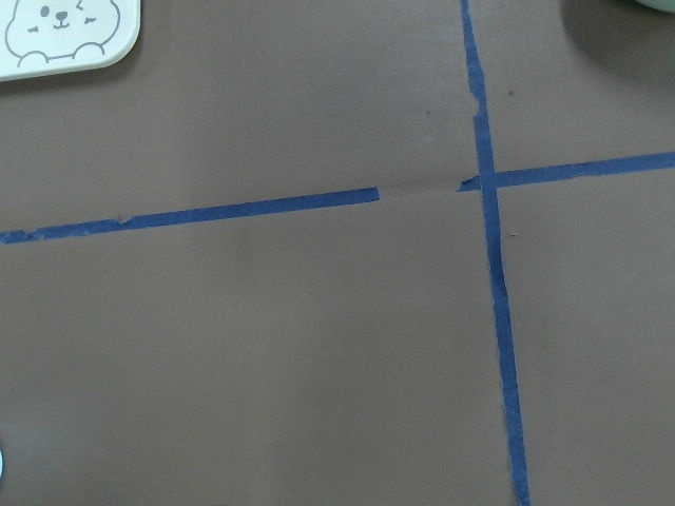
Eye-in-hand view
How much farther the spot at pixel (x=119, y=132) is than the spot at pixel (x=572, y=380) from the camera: seven centimetres.
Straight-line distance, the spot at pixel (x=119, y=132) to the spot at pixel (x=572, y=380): thirty-six centimetres.
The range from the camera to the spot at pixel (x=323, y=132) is thirty-four centimetres.
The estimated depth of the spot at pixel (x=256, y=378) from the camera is thirty-four centimetres.
